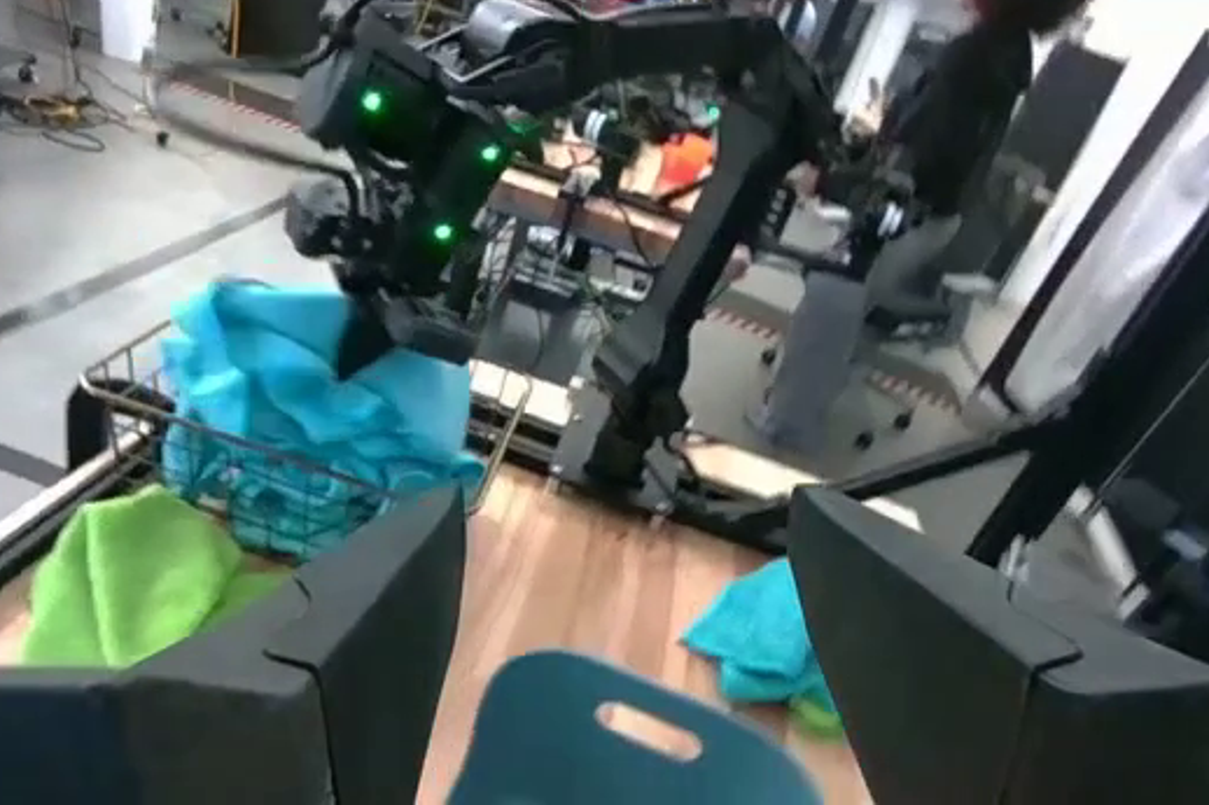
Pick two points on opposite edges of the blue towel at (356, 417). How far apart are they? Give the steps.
Real size ≈ 19.0 cm
Opposite edges: (191, 421), (464, 416)
Size in pixels = sqrt((464 - 191)^2 + (421 - 416)^2) = 273 px
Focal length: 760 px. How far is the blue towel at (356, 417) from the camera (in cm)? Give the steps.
Depth = focal length * real size / size in pixels = 760 * 19.0 / 273 = 52.9 cm
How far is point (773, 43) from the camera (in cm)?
55.6
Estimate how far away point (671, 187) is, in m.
1.869
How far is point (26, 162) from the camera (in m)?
3.162
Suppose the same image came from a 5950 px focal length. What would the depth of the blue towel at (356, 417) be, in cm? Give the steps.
Depth = focal length * real size / size in pixels = 5950 * 19.0 / 273 = 414.1 cm
